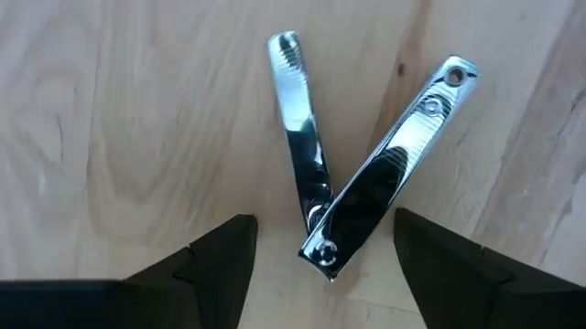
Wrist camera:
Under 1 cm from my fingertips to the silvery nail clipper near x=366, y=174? no
